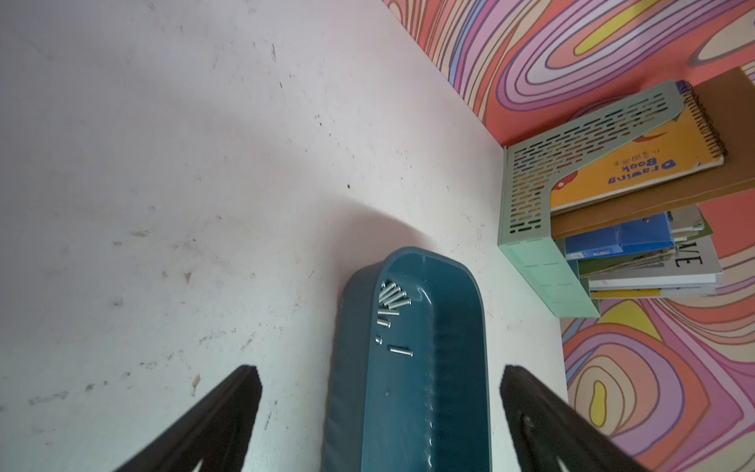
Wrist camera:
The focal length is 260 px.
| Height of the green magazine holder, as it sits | 0.261 meters |
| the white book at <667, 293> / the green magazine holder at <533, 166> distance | 0.355 meters |
